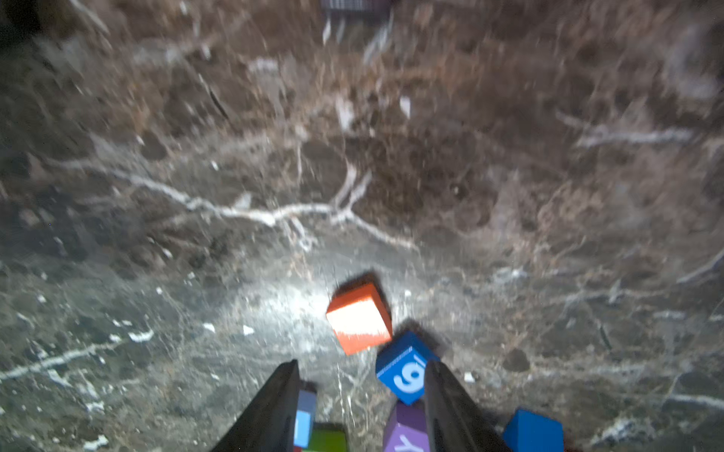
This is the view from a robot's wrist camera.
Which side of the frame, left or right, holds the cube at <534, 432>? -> Right.
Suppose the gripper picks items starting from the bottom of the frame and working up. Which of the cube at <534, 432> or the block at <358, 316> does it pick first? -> The cube.
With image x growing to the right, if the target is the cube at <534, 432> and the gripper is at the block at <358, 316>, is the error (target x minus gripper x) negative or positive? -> Positive.
